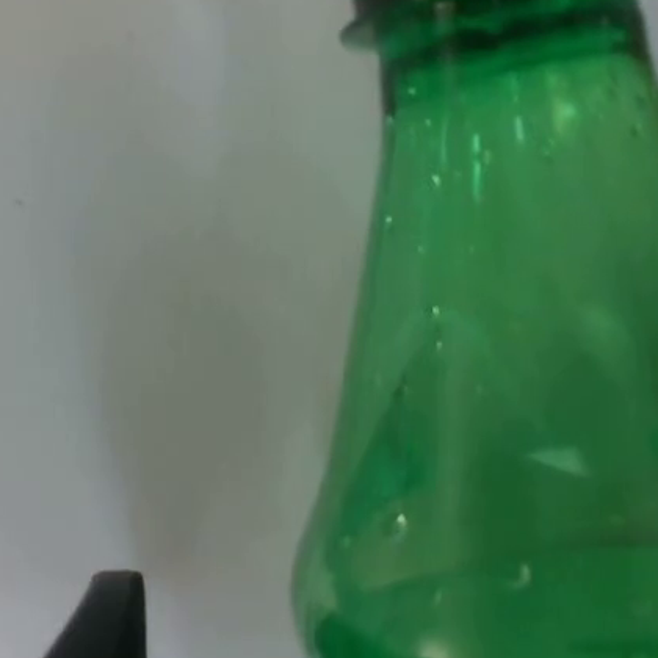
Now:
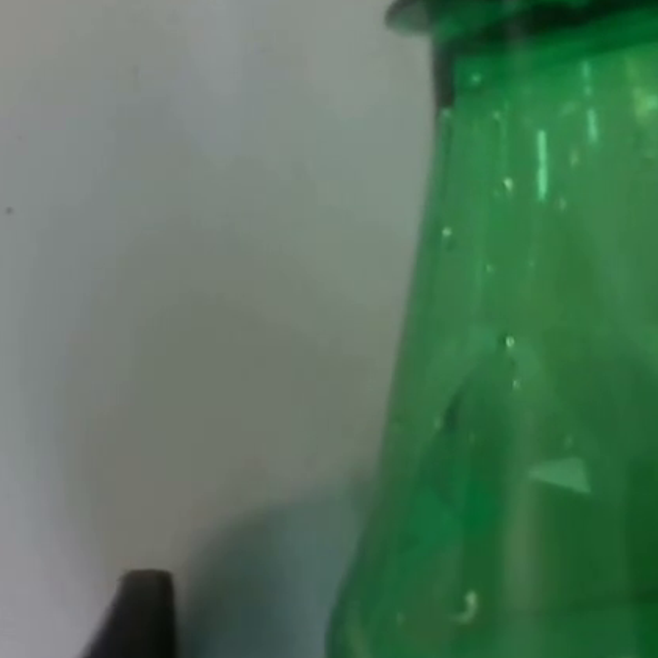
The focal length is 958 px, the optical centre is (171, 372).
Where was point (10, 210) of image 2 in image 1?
[31, 210]
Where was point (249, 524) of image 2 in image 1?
[240, 486]
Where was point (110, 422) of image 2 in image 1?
[118, 396]
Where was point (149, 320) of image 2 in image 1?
[152, 306]
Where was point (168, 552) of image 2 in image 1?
[168, 510]
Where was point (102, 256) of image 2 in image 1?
[112, 250]
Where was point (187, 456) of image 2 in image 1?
[185, 426]
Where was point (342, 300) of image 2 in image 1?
[321, 289]
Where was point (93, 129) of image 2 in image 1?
[104, 139]
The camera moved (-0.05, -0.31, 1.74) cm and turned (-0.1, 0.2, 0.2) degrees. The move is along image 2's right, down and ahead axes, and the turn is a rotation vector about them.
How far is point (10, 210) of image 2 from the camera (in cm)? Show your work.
Match in image 1: (31, 210)
Lens distortion: small
With the camera's turn undone = (31, 210) rotated by (0.1, -0.2, -0.2) degrees = (27, 209)
Shift in x = 27 - 10 = 17 px
Pixels from centre = 27 - 171 = -144 px
Depth = (focal length * move right - pixels from centre * move ahead) / shift = (958 * (-0.05) - (-144) * 1.74) / 17 = (-47.9 - (-250.56)) / 17 = 202.66 / 17 = 11.9 cm
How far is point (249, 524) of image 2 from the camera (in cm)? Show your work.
Match in image 1: (240, 486)
Lens distortion: small
With the camera's turn undone = (240, 486) rotated by (0.1, -0.2, -0.2) degrees = (237, 484)
Shift in y = 484 - 524 = -40 px
Pixels from centre = 484 - 372 = 112 px
Depth = (focal length * move down - pixels from centre * move ahead) / shift = (958 * (-0.31) - 112 * 1.74) / (-40) = (-296.98 - 194.88) / (-40) = -491.86 / (-40) = 12.3 cm
